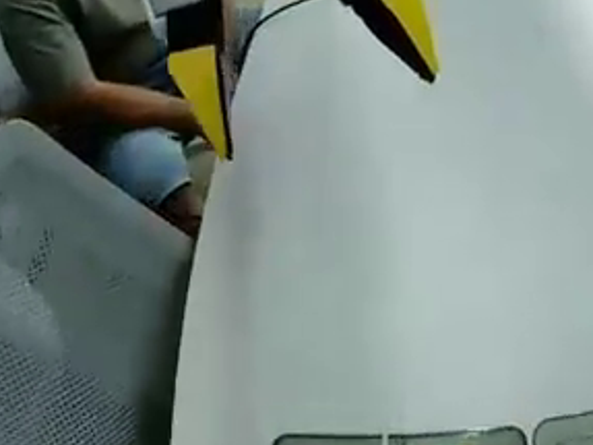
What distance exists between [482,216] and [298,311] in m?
0.139

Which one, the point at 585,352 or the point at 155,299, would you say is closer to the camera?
the point at 585,352

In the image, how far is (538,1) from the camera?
0.438m

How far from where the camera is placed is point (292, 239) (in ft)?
0.981

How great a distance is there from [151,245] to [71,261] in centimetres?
6.4

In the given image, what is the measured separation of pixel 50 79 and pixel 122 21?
0.581 ft

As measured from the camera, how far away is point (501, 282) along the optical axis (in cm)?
24.8

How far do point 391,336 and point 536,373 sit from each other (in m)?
0.089

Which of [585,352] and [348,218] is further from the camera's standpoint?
[348,218]

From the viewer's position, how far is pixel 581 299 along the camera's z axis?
228mm

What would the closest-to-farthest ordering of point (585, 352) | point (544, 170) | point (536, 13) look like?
point (585, 352) → point (544, 170) → point (536, 13)

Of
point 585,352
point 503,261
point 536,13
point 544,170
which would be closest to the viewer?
point 585,352

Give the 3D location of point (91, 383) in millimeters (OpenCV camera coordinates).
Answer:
(-134, 96, 242)

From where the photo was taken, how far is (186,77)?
16.6 cm

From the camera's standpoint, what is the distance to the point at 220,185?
34.4cm

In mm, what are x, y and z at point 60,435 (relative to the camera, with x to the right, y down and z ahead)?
(-150, 121, 215)

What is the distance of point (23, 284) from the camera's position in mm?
222

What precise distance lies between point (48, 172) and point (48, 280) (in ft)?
0.212

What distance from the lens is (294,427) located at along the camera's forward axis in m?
0.226

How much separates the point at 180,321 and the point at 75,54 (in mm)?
625

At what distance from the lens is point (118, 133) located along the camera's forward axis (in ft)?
2.548

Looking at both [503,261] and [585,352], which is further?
[503,261]

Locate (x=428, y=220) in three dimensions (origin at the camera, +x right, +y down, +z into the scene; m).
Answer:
(0.089, -0.002, 0.284)
